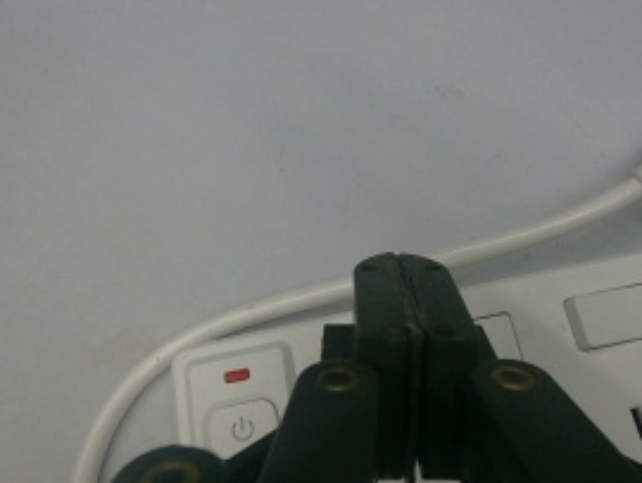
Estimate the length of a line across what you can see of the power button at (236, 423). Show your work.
Actual size ≈ 1.8 cm
Endpoints: (208, 441), (269, 404)
Size in pixels = √((269 - 208)² + (441 - 404)²) = 71 px
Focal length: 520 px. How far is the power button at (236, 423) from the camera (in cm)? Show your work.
Depth = focal length × actual size / size in pixels = 520 × 1.8 / 71 = 13.2 cm
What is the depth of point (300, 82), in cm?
19.7
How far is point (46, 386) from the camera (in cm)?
17.0
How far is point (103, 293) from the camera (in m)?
0.179
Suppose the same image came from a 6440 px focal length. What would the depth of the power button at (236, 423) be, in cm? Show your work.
Depth = focal length × actual size / size in pixels = 6440 × 1.8 / 71 = 163.3 cm
